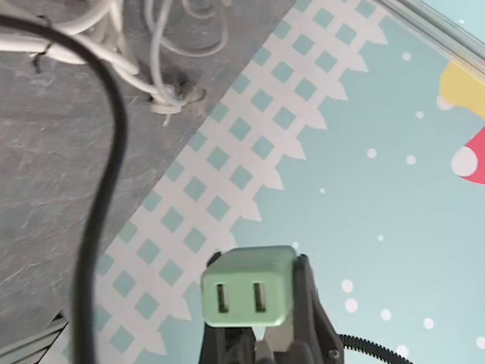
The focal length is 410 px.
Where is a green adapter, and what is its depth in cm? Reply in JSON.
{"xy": [249, 275], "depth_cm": 21.4}
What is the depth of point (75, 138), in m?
0.373
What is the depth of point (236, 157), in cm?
70.2
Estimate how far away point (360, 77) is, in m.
0.725
